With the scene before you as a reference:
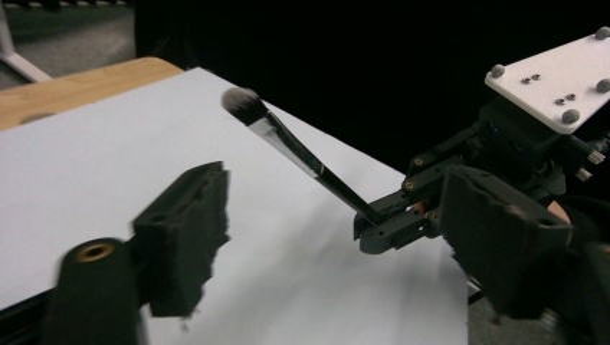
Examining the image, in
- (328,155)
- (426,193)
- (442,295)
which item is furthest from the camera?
(328,155)

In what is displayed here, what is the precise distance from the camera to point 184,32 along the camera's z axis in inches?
53.16

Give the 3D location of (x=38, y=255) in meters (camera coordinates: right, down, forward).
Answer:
(-0.201, 0.063, 0.234)

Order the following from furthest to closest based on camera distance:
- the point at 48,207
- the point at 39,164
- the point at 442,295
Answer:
the point at 442,295, the point at 39,164, the point at 48,207

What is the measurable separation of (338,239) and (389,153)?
0.90m

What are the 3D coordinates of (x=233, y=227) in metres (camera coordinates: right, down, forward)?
(-0.070, 0.056, 0.313)

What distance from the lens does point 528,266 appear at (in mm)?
63

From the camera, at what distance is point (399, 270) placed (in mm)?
340

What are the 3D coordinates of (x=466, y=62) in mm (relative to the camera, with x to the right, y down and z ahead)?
(496, -333, 941)

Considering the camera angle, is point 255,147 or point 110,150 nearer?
point 110,150

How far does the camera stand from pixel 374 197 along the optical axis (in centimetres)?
42.2

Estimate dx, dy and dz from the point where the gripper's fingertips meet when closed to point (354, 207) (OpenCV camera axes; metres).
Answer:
(0.017, 0.013, 0.056)

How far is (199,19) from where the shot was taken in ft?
4.37

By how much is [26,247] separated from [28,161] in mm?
102

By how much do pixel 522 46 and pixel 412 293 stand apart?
0.88 meters

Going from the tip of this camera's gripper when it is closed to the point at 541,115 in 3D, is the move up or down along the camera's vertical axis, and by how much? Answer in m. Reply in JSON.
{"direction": "up", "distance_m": 0.035}

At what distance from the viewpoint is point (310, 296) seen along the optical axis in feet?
0.93

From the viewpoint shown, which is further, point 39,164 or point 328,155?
point 328,155

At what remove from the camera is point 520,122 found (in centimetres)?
17.6

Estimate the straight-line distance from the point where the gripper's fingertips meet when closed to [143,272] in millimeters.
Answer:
66

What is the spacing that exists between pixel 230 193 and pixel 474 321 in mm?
1086

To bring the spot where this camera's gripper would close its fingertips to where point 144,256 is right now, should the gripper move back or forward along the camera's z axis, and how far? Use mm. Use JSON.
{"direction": "back", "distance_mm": 45}

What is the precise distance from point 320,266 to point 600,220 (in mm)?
236

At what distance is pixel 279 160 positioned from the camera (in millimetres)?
419

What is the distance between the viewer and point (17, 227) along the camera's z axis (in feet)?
0.80

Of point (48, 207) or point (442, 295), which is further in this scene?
point (442, 295)

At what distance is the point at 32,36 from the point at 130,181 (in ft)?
6.01
